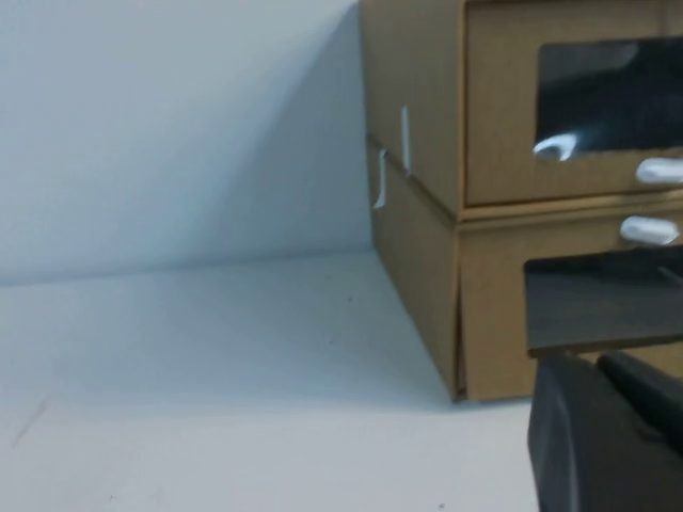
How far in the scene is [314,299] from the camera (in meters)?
0.66

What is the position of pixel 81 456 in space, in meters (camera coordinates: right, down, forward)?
(-0.173, 0.132, 0.444)

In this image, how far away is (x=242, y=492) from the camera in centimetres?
40.1

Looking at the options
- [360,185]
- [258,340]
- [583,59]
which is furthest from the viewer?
[360,185]

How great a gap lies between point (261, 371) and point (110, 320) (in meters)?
0.20

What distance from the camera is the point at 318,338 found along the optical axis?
1.900 feet

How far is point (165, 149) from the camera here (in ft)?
2.33

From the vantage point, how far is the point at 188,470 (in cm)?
42.3

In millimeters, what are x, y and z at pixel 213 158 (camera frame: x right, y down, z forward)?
(-136, -115, 718)

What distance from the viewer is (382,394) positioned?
1.610ft

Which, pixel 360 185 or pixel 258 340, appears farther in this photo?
pixel 360 185

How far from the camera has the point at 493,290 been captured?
439 mm

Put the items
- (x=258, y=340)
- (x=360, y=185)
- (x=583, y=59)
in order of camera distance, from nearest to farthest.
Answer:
(x=583, y=59) → (x=258, y=340) → (x=360, y=185)

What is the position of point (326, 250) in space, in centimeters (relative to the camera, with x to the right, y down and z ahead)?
(-1.3, -1.5, 77.3)

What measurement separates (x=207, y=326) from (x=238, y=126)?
232 millimetres

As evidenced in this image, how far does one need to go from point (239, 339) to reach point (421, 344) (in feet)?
0.53

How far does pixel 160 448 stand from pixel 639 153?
1.224ft

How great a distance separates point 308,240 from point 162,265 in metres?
0.17

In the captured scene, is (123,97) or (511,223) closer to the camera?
(511,223)

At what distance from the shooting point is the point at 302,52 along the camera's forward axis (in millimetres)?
692

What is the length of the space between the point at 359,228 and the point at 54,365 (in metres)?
0.36

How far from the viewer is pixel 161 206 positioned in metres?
0.73
